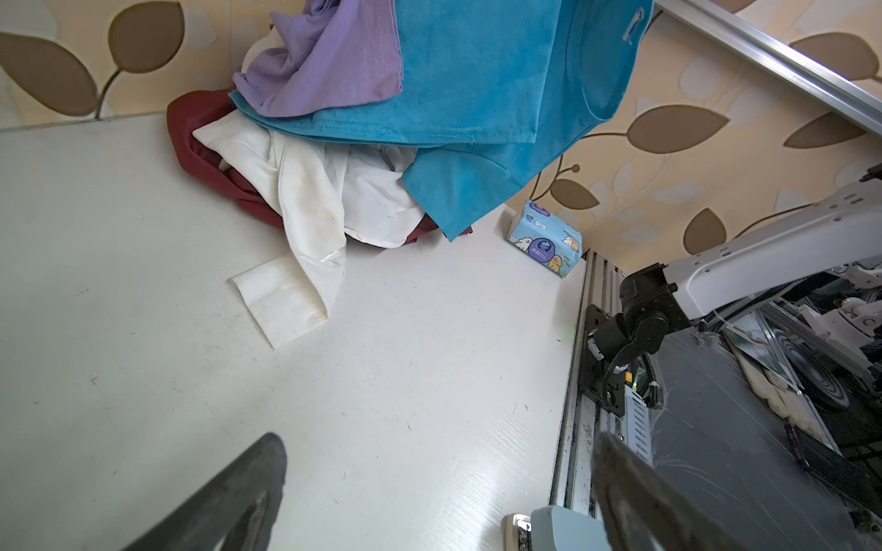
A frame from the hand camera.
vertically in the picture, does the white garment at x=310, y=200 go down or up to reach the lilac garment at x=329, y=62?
up
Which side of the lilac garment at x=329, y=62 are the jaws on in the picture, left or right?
right
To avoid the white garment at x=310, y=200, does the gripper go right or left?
right
